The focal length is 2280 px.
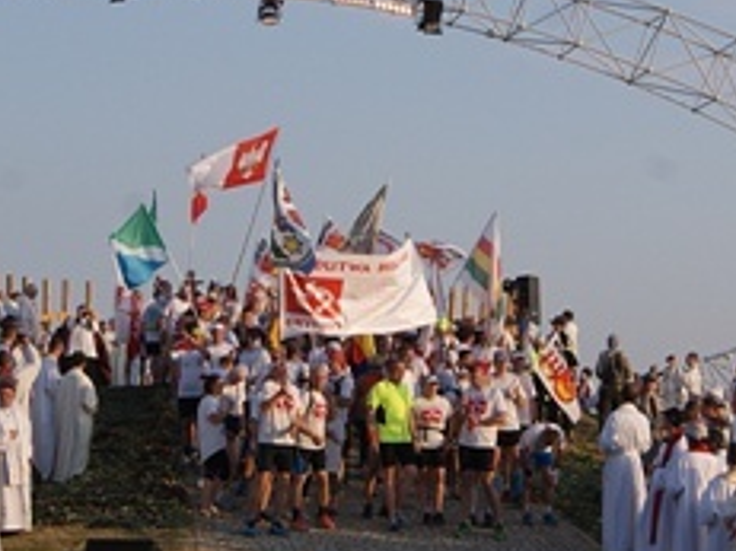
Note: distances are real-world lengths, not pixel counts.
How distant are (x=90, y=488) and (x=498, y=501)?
4796 mm

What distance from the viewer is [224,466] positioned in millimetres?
25635

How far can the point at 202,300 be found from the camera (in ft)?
105

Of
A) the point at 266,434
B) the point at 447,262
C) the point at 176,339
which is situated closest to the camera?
the point at 266,434

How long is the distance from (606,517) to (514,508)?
2722 millimetres

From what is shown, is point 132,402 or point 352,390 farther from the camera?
point 132,402

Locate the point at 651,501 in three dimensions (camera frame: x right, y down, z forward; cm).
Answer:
(290, 231, 2339)

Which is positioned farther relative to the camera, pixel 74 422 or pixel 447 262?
pixel 447 262

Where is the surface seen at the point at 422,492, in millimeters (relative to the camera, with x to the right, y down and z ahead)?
(610, 2437, 25787)

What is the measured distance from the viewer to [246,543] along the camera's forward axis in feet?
79.0

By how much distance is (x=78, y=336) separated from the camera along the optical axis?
3022 centimetres

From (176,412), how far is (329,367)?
4328mm

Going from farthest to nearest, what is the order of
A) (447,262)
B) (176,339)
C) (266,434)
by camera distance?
(447,262)
(176,339)
(266,434)

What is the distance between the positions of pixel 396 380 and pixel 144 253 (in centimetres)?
969

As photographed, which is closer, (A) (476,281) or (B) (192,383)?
(B) (192,383)

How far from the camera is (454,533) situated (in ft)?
82.4

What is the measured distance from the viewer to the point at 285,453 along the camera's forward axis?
80.1 feet

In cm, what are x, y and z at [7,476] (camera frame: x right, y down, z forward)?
(-380, 212, 2419)

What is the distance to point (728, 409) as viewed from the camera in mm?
26707

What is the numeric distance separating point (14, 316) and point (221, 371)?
7.12 meters

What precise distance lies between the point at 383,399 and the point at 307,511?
7.69 feet

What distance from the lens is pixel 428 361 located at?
89.7 ft

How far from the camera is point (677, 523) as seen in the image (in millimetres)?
22081
